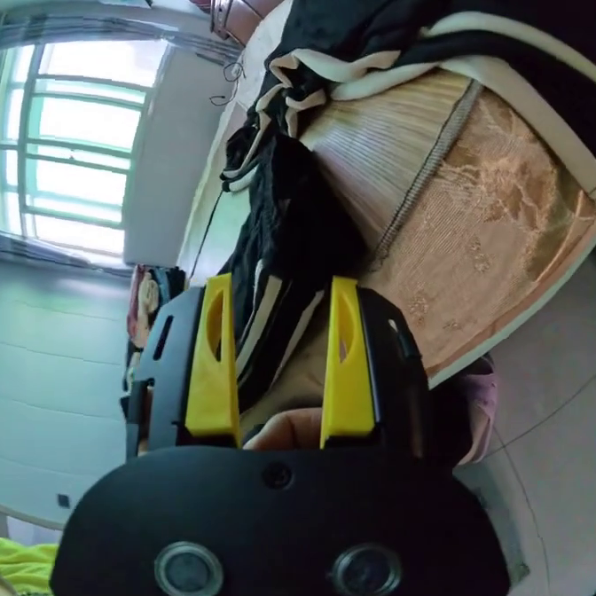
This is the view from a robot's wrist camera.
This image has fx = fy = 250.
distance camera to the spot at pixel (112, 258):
2915mm
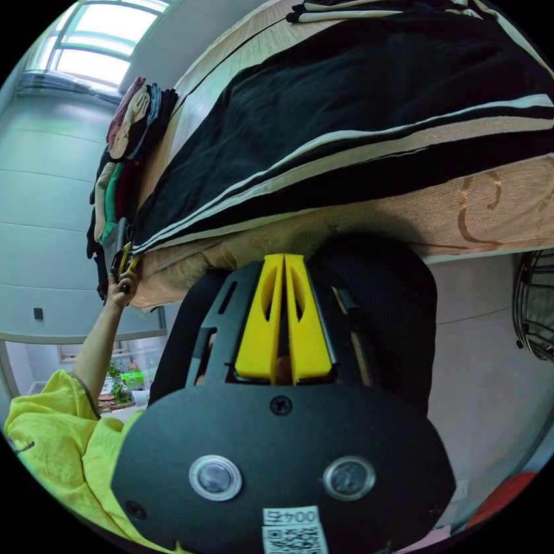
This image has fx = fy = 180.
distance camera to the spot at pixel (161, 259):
491mm
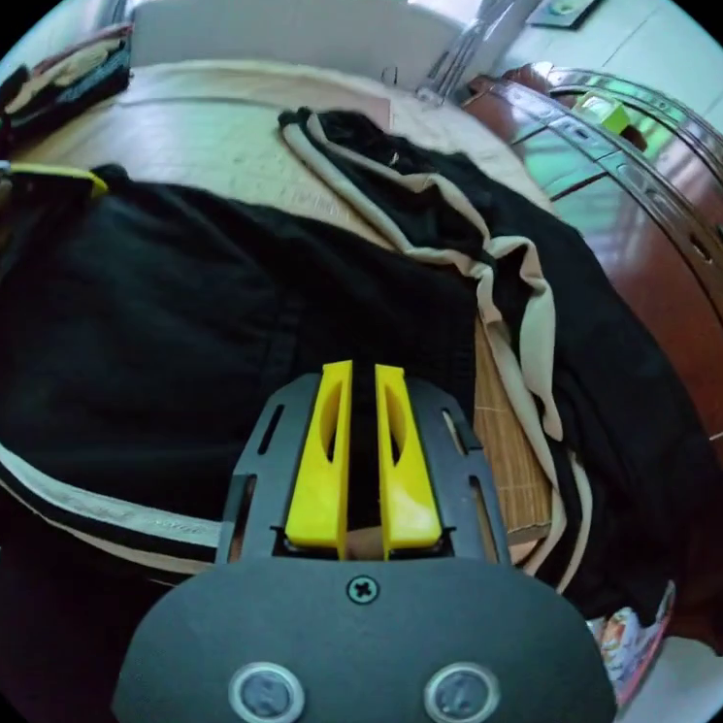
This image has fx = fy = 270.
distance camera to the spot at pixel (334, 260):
230mm
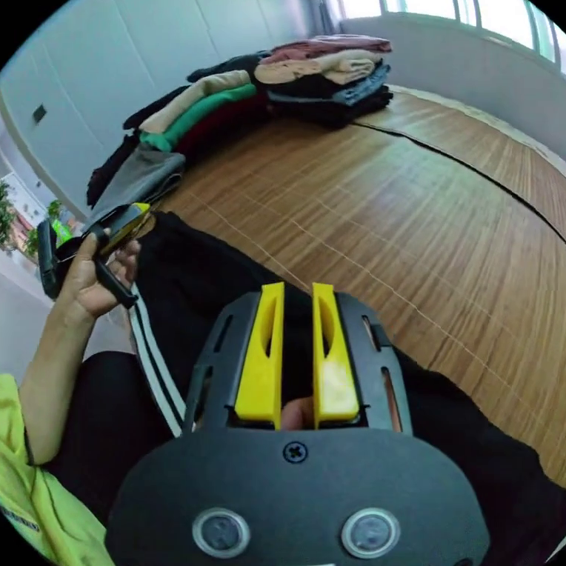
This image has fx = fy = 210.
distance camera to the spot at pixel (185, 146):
635mm
